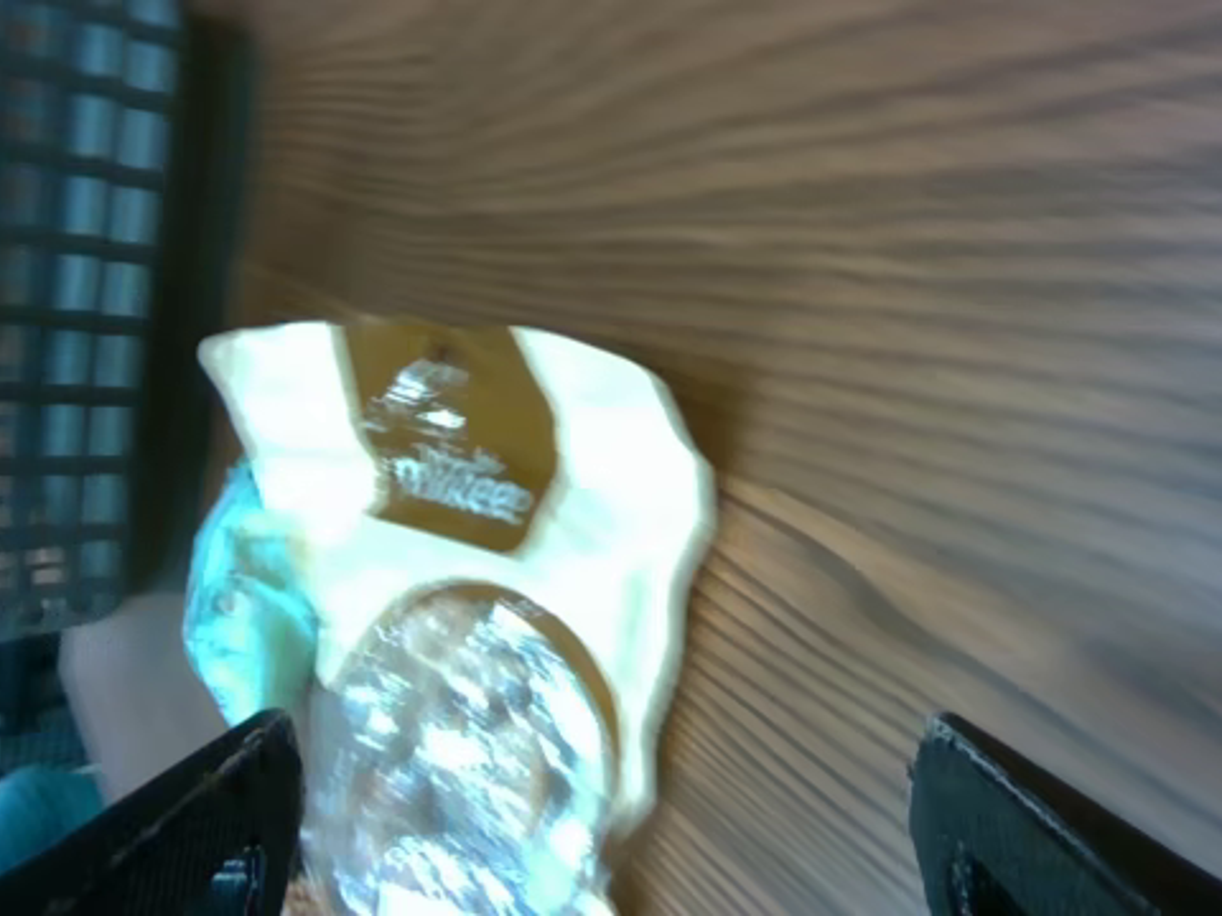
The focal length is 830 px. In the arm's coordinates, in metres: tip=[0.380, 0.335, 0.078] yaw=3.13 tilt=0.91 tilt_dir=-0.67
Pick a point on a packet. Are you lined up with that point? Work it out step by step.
Packet: at (484, 479)
Spot straight below the gripper: (928, 665)
Error right in the image: about -0.100 m
Error up in the image: about 0.037 m
Image right, in the arm's axes = (cos(yaw), sin(yaw)) = (cos(3.13), sin(3.13)) = (-1.000, 0.012)
Image up, in the arm's axes = (-sin(yaw), cos(yaw)) = (-0.012, -1.000)
Move = error right * image right + error up * image up = -0.100 * (-1.000, 0.012) + 0.037 * (-0.012, -1.000) = (0.100, -0.038) m
New position = tip + move = (0.380, 0.335) + (0.100, -0.038) = (0.480, 0.297) m
Distance to move = sqrt(0.100^2 + (-0.038)^2) = 0.107 m
Lined up (within 0.02 m)? 0.107 >= 0.02, so no
